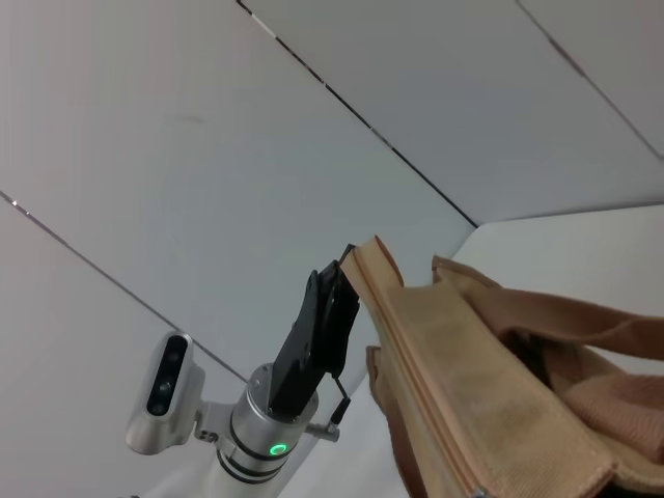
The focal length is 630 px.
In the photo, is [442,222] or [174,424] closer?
[174,424]

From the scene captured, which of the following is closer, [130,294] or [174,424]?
[174,424]

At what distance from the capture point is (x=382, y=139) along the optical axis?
3.126ft

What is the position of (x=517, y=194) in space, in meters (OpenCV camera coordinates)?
(0.233, -0.073, 0.826)

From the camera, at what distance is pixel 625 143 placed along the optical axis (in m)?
0.62

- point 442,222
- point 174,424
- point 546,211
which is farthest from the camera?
point 442,222

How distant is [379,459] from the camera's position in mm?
740

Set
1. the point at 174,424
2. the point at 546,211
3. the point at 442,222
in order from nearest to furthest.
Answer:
the point at 174,424, the point at 546,211, the point at 442,222

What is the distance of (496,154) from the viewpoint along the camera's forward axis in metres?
0.78

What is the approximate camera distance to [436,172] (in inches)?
36.48

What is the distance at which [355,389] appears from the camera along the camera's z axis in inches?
36.70

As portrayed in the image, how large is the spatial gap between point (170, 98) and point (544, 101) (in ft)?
1.61

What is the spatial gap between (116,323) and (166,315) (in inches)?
2.51

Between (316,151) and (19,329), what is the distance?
463 millimetres

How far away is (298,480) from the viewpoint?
34.24 inches

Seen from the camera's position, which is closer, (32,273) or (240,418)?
(240,418)

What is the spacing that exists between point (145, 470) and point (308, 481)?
220 mm

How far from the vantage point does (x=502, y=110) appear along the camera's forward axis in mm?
710

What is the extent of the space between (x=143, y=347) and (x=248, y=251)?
191mm

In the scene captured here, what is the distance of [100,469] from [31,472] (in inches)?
3.26

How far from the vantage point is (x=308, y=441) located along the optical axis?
918 mm

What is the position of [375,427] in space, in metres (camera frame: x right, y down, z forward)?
(0.046, 0.226, 0.801)

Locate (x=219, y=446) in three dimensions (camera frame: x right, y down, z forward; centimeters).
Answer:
(-9.0, 14.8, 47.6)
